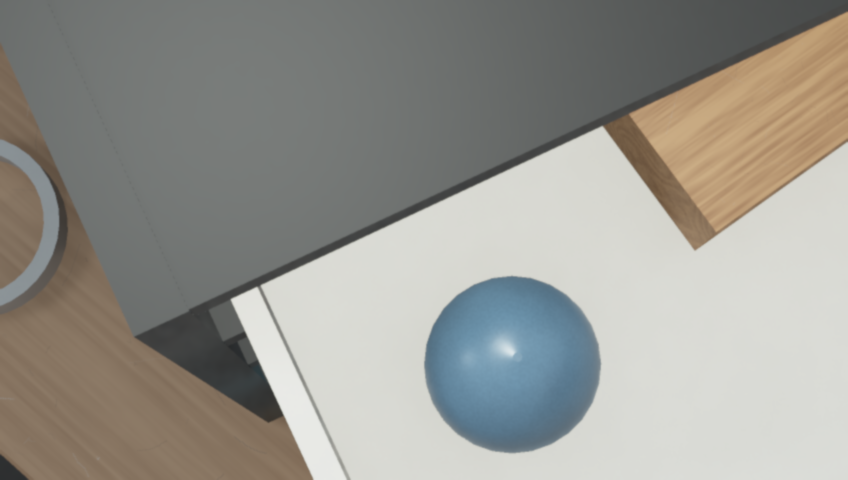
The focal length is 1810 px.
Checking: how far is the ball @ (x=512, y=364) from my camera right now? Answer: Looks like 504 mm.
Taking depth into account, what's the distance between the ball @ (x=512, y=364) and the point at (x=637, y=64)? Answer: ~90 mm
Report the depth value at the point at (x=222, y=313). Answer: About 560 mm.
